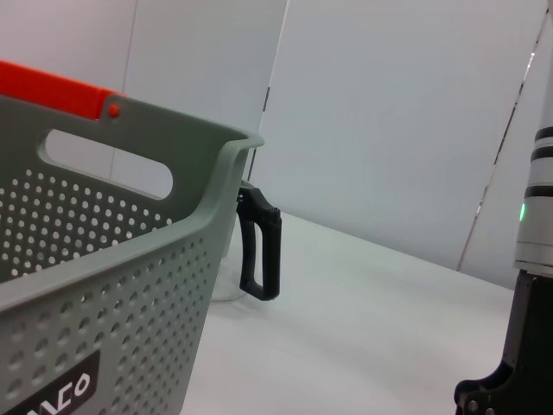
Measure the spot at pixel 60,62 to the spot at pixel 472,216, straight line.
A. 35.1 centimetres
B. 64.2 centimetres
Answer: B
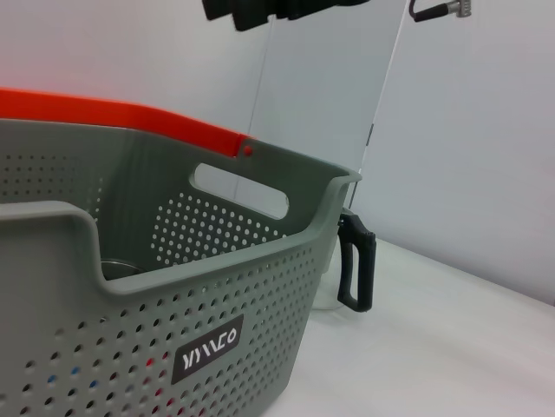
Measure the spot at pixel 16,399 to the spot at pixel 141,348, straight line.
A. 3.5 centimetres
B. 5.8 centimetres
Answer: B
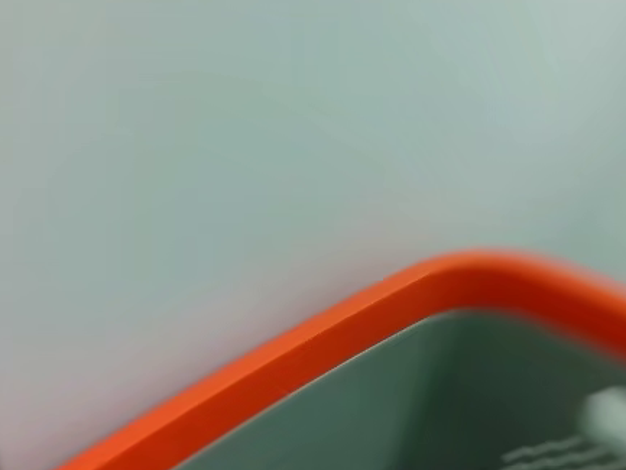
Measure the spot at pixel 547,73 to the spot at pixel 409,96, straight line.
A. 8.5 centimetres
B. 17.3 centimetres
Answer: A
